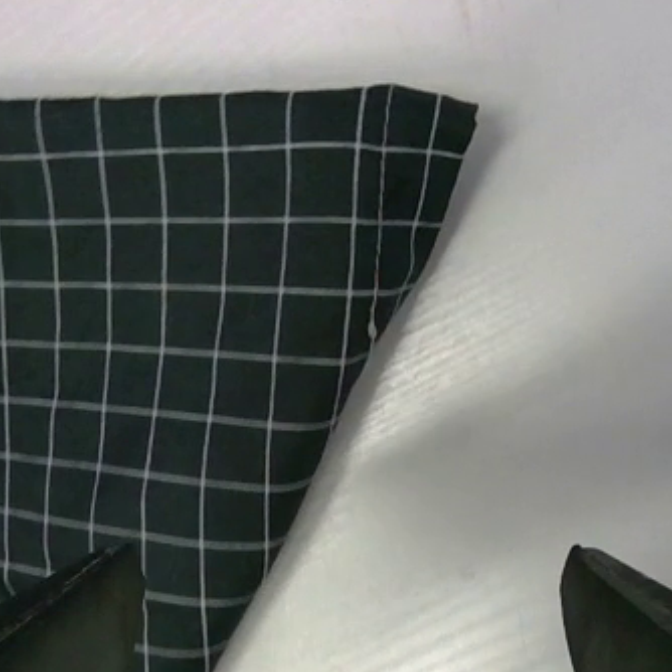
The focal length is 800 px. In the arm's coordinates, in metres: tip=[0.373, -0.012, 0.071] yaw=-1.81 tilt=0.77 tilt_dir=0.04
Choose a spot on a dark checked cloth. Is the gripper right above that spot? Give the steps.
Dark checked cloth: at (119, 304)
Where the gripper would land: (416, 500)
Offset right in the picture ≈ -0.078 m
Offset up in the picture ≈ 0.053 m
Picture right, in the arm's axes = (cos(yaw), sin(yaw)) = (cos(-1.81), sin(-1.81)) = (-0.237, -0.972)
Picture up, in the arm's axes = (-sin(yaw), cos(yaw)) = (0.972, -0.237)
Move = offset right × picture right + offset up × picture up = -0.078 × (-0.237, -0.972) + 0.053 × (0.972, -0.237) = (0.070, 0.063) m
New position = tip + move = (0.373, -0.012) + (0.070, 0.063) = (0.443, 0.051) m
Distance to move = √(0.070² + 0.063²) = 0.094 m
Lined up (within 0.02 m)? 0.094 ≥ 0.02, so no
